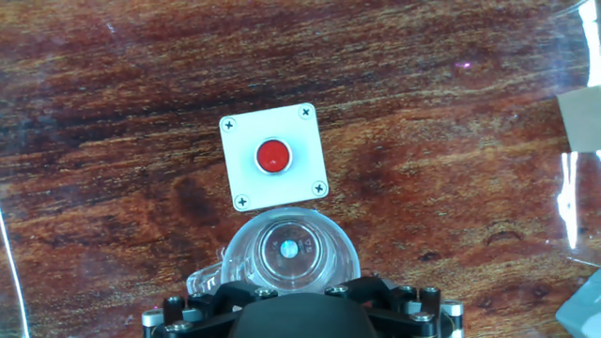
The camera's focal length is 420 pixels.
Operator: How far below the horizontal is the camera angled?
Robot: 88°
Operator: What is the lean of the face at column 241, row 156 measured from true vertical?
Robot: 86°
